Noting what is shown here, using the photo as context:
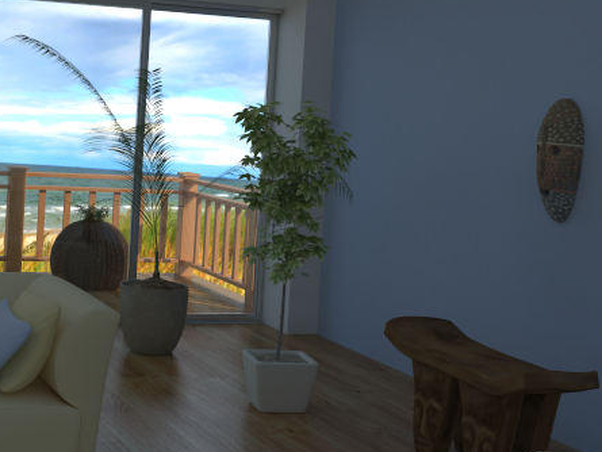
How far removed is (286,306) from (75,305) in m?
3.36

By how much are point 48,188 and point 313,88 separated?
172cm

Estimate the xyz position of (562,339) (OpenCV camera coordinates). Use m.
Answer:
(1.11, 0.48, 5.39)

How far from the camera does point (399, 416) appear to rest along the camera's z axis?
562cm

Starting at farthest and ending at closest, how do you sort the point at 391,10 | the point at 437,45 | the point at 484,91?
the point at 391,10 → the point at 437,45 → the point at 484,91

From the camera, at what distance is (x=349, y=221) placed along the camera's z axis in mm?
7139

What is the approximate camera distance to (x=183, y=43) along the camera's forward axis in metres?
7.37

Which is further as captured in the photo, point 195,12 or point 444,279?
point 195,12

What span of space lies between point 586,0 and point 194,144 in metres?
2.95

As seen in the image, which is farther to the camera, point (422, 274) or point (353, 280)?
point (353, 280)

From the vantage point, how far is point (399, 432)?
5333 millimetres

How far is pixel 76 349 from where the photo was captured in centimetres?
401

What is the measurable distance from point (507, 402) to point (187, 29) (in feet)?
12.2

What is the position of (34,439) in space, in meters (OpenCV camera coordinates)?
(-0.88, 0.70, 3.95)

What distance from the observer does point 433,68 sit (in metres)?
6.32

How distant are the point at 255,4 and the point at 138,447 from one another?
3.49 meters

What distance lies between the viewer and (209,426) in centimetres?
515

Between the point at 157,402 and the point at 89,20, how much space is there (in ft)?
8.61

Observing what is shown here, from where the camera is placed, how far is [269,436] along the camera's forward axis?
509 centimetres

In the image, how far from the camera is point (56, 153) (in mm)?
7045

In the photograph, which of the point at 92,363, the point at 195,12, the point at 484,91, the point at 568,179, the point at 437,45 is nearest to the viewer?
the point at 92,363

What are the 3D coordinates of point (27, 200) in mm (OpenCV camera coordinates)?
(-1617, -143, 7002)

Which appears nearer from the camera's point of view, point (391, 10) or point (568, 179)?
point (568, 179)
